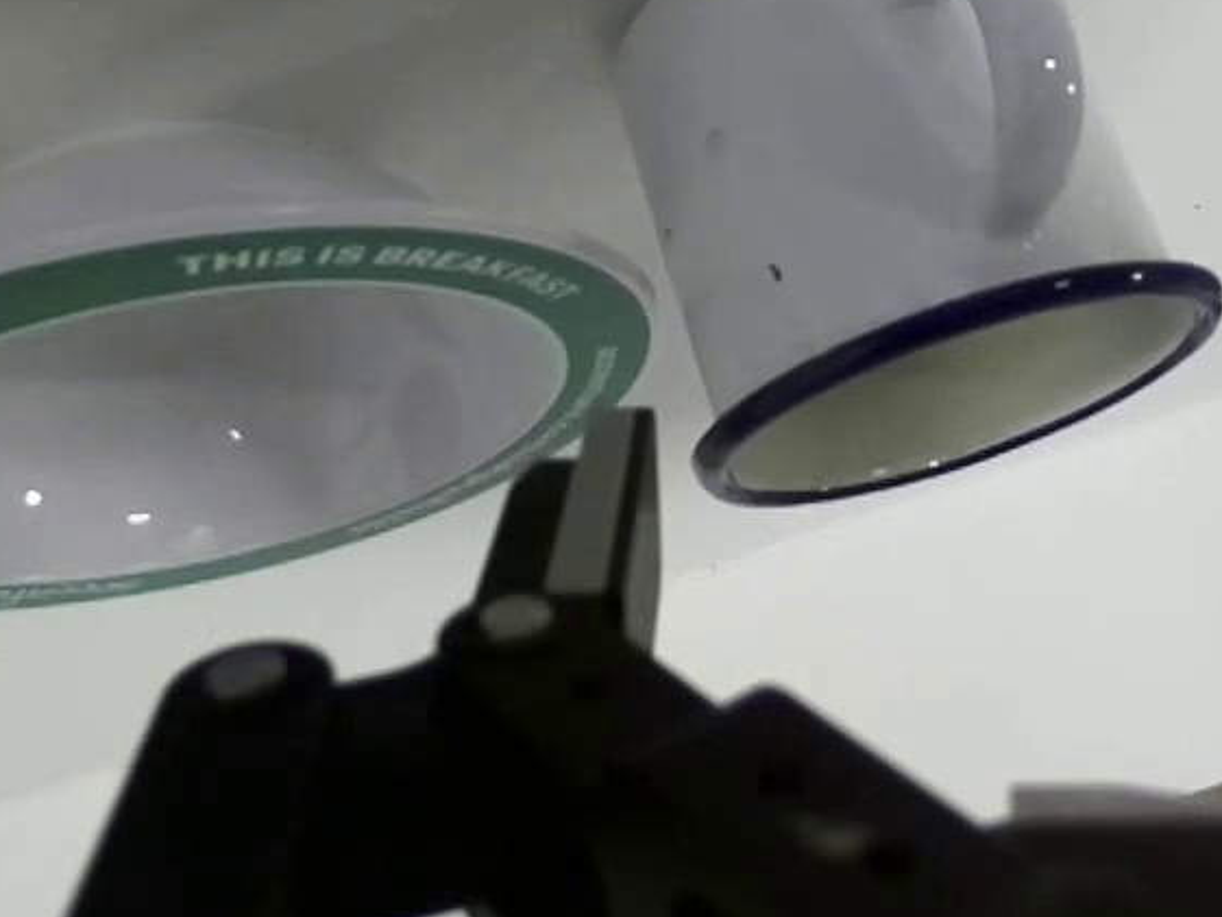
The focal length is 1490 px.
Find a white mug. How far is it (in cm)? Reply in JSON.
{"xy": [935, 292], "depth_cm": 21.5}
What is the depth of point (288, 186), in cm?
23.9
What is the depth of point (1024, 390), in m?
0.267
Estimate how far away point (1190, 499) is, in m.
0.698
